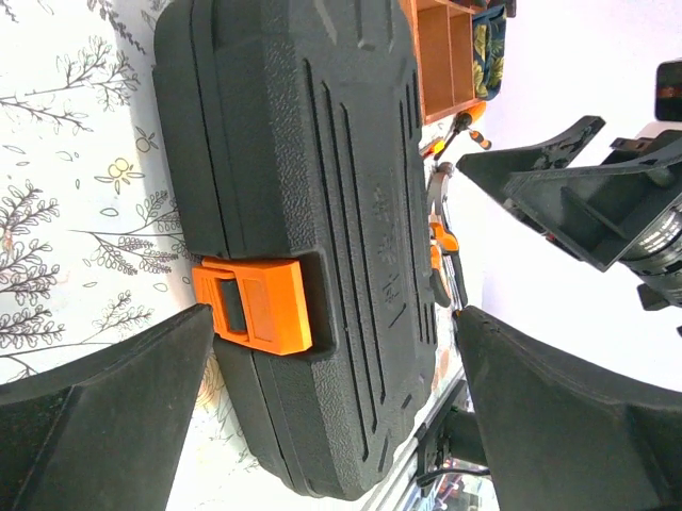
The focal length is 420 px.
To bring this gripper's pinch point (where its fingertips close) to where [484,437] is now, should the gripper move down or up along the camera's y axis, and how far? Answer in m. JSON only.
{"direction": "down", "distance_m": 0.034}

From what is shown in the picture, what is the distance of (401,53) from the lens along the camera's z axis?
21.1 centimetres

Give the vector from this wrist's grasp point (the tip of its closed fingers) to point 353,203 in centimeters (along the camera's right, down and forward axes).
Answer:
(0.8, -4.3, 2.4)

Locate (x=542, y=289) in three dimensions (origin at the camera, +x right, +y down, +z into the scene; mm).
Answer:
(369, 52, 764)

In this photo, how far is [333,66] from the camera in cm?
15.5

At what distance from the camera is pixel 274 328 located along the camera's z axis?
0.516 feet

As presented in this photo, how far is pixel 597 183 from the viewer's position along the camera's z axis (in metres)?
0.240

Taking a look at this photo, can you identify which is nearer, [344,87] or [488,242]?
[344,87]

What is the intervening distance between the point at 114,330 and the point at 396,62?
17.7 cm

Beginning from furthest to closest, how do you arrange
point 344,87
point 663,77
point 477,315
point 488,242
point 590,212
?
point 488,242 → point 663,77 → point 590,212 → point 344,87 → point 477,315

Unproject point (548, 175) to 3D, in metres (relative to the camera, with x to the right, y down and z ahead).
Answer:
(0.119, -0.050, 0.239)

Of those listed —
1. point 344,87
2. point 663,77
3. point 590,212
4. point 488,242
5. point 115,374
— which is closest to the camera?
point 115,374

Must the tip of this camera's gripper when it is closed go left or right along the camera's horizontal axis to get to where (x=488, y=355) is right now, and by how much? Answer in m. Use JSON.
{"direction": "right", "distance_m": 0.045}

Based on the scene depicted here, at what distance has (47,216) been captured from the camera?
133 millimetres

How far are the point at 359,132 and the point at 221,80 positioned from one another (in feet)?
0.202

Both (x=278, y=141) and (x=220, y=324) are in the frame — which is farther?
(x=220, y=324)

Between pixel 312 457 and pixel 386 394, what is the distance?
0.049 meters

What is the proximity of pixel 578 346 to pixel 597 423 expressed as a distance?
80.6 centimetres

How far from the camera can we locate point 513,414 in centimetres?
10.2

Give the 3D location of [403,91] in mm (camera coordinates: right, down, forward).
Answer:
(31, -89, 216)

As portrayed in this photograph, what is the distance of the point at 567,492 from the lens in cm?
7.8

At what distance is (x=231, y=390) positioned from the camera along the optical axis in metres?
0.195

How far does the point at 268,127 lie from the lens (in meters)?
0.135

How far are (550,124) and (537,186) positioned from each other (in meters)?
0.557

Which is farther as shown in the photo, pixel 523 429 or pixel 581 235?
pixel 581 235

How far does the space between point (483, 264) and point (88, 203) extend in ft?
2.242

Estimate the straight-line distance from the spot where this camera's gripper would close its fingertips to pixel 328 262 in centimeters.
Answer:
2.0
